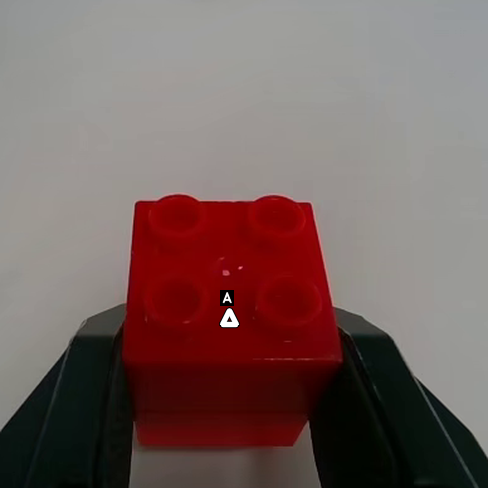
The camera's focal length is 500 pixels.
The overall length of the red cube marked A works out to 4.4 cm.
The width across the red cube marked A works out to 3.1 cm.
